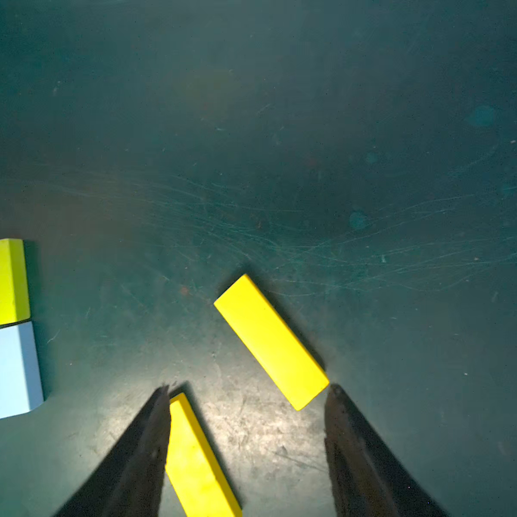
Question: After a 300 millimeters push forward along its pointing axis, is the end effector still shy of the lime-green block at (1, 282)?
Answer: no

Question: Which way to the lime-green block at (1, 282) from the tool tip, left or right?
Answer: left

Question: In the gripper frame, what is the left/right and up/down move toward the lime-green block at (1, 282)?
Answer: 184 millimeters left / 33 millimeters down

